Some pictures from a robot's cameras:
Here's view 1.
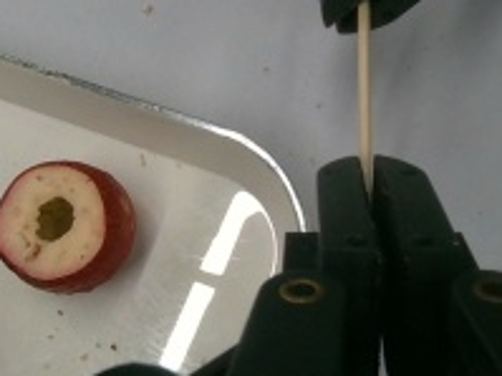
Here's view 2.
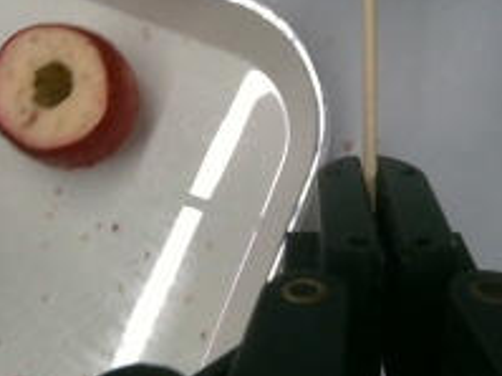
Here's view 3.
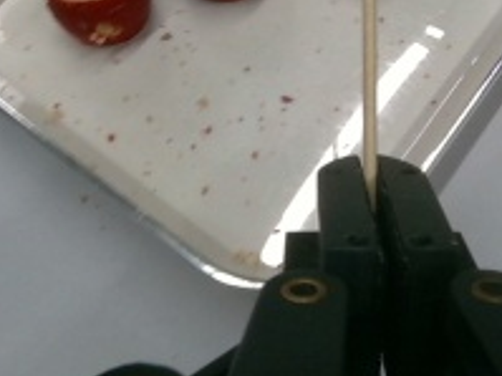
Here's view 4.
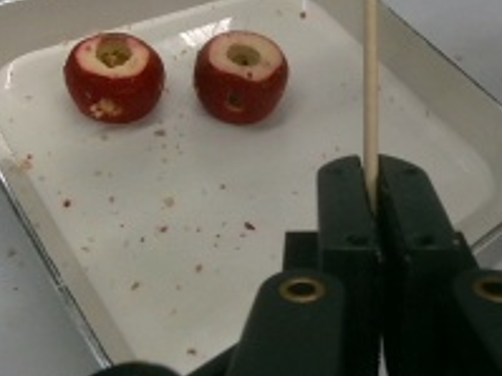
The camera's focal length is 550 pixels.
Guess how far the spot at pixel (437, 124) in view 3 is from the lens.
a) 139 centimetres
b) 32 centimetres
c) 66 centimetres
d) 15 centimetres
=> d
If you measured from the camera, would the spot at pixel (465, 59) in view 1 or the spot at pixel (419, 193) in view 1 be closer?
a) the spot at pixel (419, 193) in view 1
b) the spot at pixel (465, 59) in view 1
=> a
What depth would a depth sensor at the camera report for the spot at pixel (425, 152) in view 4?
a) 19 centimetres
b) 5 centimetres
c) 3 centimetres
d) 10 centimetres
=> a
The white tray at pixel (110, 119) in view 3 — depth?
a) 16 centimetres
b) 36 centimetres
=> a
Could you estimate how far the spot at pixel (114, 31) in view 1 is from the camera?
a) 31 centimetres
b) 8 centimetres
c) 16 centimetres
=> c
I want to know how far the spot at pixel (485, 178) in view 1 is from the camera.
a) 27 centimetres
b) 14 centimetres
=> b
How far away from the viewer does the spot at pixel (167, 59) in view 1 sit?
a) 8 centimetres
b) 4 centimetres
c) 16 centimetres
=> c
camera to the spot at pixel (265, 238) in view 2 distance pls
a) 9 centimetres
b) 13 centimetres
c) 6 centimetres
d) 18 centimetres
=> b
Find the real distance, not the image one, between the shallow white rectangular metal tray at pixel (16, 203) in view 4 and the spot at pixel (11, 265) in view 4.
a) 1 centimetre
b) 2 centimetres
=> b
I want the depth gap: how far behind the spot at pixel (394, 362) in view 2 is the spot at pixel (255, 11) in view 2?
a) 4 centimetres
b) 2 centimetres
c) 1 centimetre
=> a
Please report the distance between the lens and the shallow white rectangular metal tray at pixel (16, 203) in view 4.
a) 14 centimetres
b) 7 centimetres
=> a
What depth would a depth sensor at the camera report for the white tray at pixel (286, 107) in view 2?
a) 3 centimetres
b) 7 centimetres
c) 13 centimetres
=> c
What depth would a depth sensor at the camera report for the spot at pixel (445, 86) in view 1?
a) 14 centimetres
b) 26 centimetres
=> a
